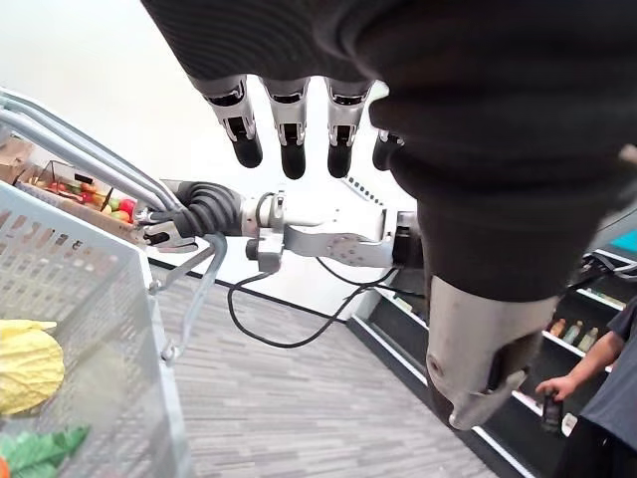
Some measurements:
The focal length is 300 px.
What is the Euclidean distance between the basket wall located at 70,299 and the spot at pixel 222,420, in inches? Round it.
approx. 39 in

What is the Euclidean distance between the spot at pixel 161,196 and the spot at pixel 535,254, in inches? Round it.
approx. 12 in

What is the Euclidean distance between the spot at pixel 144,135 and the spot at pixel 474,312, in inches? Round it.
approx. 70 in

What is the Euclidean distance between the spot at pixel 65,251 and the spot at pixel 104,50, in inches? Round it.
approx. 57 in

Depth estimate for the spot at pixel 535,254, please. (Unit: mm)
approx. 88 mm

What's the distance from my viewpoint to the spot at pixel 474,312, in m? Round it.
approx. 0.11 m

